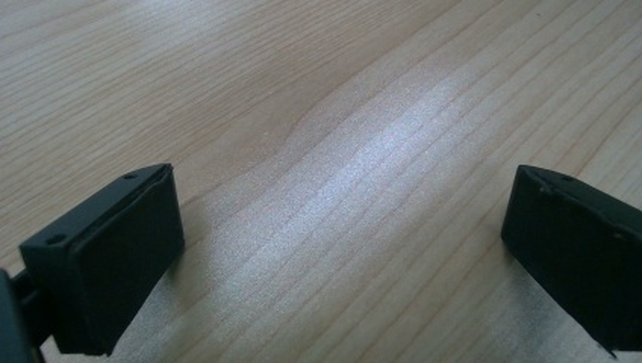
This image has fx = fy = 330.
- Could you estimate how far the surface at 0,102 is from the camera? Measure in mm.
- Roughly 113 millimetres from the viewpoint.
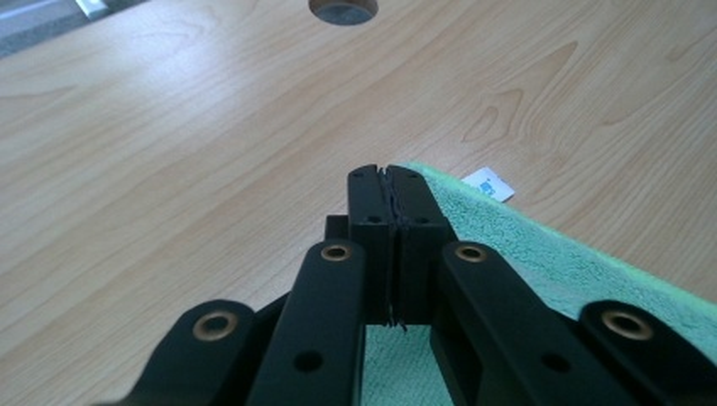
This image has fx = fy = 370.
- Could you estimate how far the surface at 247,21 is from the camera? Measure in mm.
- Roughly 240 millimetres from the viewpoint.
